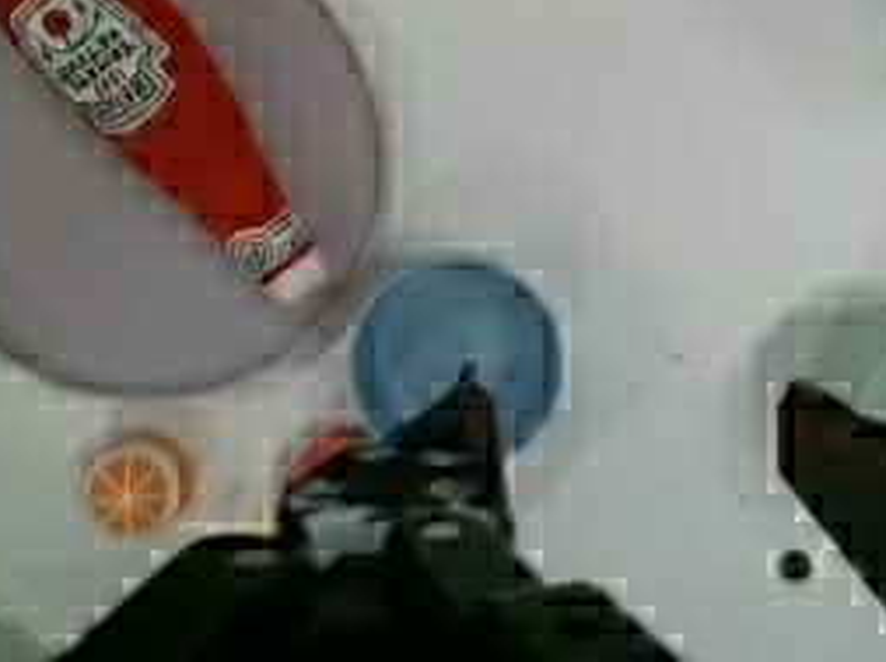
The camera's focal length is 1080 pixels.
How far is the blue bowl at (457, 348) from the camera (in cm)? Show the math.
True span: about 10.6 cm
Edge pixels: (354, 334), (561, 367)
Span in the image = sqrt((561 - 354)^2 + (367 - 334)^2) = 210 px
Distance from the camera = focal length * true span / span in the image = 1080 * 10.6 / 210 = 54.5 cm
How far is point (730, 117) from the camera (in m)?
0.553
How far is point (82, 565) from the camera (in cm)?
54.8
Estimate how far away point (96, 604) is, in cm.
54.8
